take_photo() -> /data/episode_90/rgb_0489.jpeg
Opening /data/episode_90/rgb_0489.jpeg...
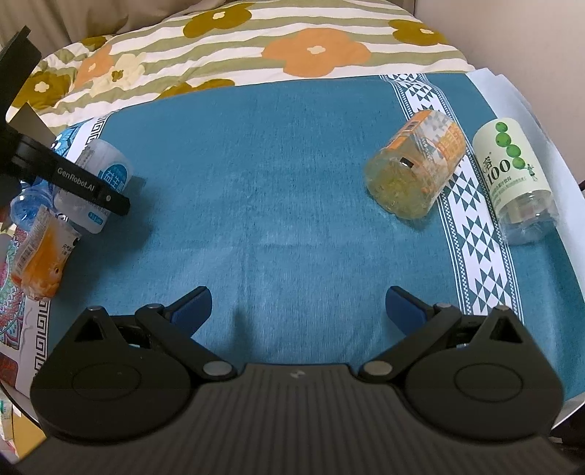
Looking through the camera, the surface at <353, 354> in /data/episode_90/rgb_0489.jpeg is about 172mm away.
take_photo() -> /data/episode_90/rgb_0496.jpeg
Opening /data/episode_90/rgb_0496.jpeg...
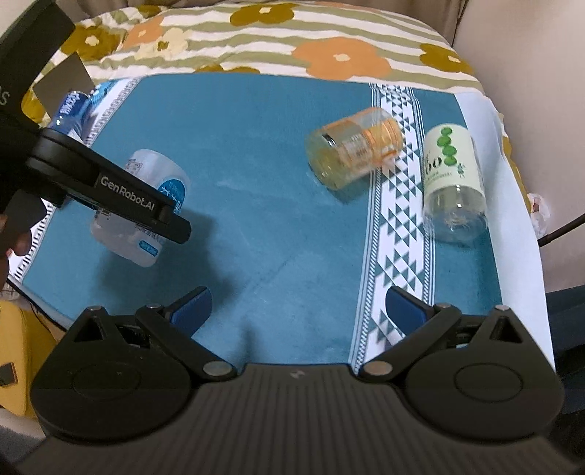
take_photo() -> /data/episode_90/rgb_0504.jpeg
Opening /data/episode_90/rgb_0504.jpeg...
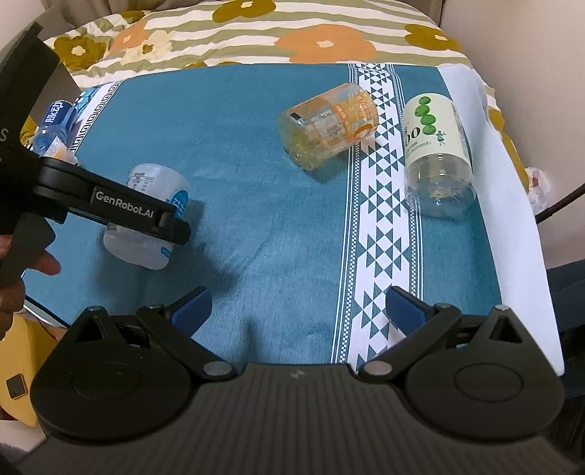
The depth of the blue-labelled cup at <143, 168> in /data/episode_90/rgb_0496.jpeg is 169mm.
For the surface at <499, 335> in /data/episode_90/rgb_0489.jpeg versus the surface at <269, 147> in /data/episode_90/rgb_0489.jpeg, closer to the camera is the surface at <499, 335> in /data/episode_90/rgb_0489.jpeg.
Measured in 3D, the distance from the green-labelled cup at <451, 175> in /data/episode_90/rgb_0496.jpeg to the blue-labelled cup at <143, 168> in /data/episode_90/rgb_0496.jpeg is 246mm.
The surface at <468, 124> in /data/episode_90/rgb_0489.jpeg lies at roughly 259mm from the camera.
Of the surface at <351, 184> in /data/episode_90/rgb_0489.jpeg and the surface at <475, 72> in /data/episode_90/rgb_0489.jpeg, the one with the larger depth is the surface at <475, 72> in /data/episode_90/rgb_0489.jpeg.
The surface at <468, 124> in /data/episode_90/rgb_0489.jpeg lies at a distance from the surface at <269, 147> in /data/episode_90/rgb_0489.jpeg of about 234mm.
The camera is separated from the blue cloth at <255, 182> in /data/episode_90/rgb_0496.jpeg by 269mm.
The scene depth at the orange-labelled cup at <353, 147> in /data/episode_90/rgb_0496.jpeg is 221mm.
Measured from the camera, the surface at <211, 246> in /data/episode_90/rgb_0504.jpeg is 228mm away.
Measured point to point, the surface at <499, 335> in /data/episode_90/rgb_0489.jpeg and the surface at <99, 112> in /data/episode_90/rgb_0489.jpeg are 925mm apart.
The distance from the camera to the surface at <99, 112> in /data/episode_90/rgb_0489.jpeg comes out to 602mm.
